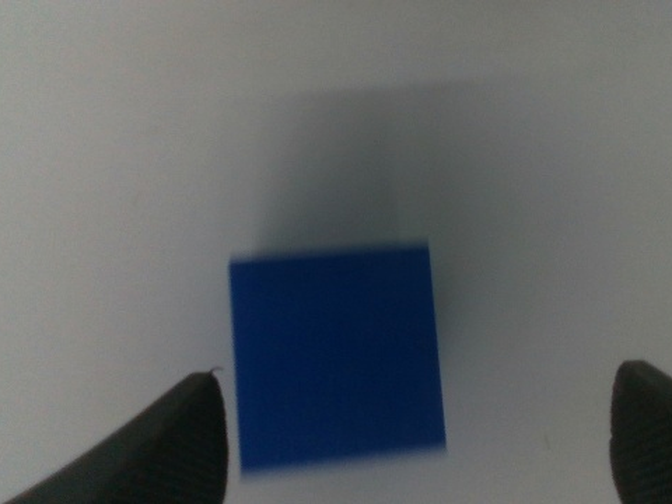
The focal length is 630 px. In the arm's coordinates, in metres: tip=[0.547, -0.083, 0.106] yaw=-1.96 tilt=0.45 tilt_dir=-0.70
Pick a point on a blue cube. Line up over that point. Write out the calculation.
Blue cube: pixel (338, 350)
Spot straight below the gripper: (394, 376)
Gap right in the picture ≈ -0.014 m
Gap up in the picture ≈ 0.007 m
Picture right, in the arm's axes = (cos(yaw), sin(yaw)) = (cos(-1.96), sin(-1.96)) = (-0.379, -0.925)
Picture up, in the arm's axes = (-sin(yaw), cos(yaw)) = (0.925, -0.379)
Move = gap right * picture right + gap up * picture up = -0.014 * (-0.379, -0.925) + 0.007 * (0.925, -0.379) = (0.012, 0.010) m
Goal = tip + move = (0.547, -0.083) + (0.012, 0.010) = (0.559, -0.073) m
Length of the move = sqrt(0.012^2 + 0.010^2) = 0.016 m
Lined up to begin with (within 0.02 m)? 0.016 < 0.02, so yes
